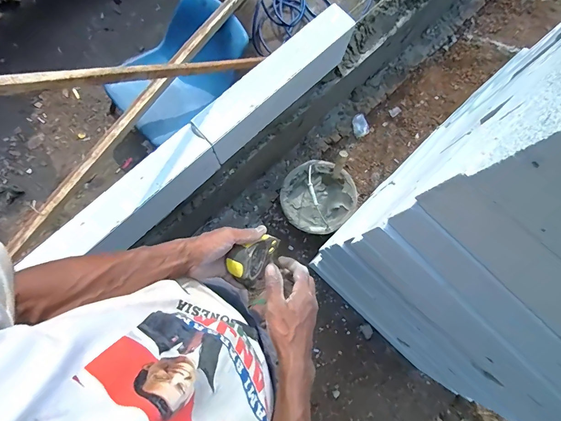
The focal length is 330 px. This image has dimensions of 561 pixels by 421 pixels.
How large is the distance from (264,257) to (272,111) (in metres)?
0.654

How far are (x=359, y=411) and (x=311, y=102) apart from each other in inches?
49.56

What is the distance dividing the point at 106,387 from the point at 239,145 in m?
0.966

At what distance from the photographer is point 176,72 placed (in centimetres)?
78.9

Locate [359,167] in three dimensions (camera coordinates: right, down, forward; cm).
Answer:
(37.5, -20.5, 156.2)

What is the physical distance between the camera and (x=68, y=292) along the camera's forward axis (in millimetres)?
391

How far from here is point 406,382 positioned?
4.463 ft

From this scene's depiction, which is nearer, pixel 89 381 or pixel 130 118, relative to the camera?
pixel 89 381

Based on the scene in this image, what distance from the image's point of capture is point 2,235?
1.482m

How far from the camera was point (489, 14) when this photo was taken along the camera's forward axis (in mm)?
1746

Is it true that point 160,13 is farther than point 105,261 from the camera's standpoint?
Yes

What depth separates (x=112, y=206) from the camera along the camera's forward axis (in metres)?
0.896

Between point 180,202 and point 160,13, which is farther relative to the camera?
point 160,13

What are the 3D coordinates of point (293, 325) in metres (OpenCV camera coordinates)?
(0.018, 0.161, 0.463)

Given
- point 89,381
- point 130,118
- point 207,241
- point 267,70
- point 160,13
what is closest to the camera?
point 89,381

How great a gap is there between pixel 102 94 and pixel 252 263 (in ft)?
4.896

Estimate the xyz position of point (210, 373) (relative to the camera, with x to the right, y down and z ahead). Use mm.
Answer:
(-64, 149, 303)

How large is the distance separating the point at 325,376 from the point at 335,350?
108 millimetres

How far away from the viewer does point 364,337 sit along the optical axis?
1.393 metres

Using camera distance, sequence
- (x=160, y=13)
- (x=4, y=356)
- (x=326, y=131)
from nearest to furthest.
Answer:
(x=4, y=356) → (x=326, y=131) → (x=160, y=13)

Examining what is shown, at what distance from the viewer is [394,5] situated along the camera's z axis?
130.0cm

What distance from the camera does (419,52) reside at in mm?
1657

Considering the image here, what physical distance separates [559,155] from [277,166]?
130.1 cm
